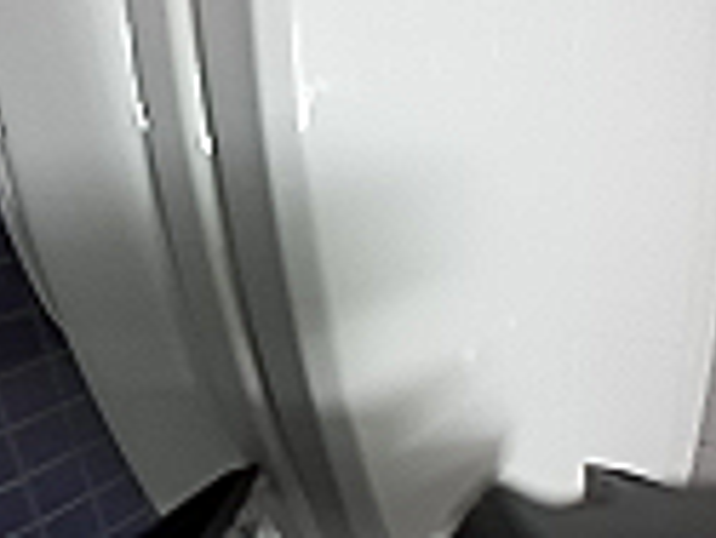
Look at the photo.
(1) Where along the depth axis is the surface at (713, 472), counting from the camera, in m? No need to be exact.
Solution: Approximately 0.42 meters.
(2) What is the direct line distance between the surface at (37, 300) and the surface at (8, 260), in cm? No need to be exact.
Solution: ~5 centimeters
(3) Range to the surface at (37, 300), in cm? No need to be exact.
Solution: About 47 centimeters.
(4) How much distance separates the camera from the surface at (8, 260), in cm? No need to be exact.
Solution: Somewhere near 45 centimeters.
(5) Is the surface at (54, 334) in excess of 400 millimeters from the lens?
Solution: yes
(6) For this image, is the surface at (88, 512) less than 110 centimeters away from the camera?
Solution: yes
